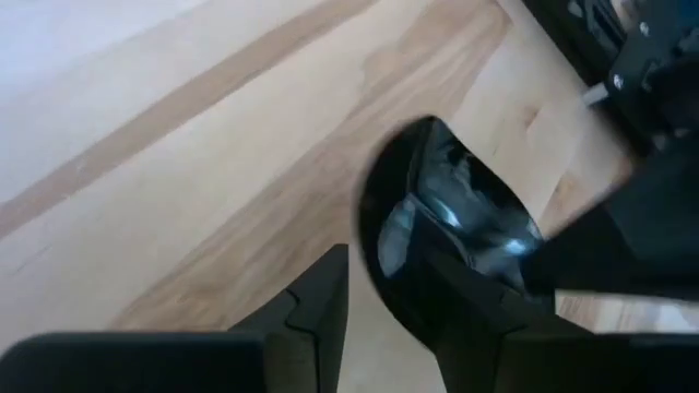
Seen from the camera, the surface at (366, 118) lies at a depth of 0.19m.
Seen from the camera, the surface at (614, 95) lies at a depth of 0.28m.
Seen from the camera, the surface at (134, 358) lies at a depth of 0.04m.
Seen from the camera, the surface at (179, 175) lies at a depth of 0.15m.
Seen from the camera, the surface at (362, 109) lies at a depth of 0.19m.
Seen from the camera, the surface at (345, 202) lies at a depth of 0.18m.
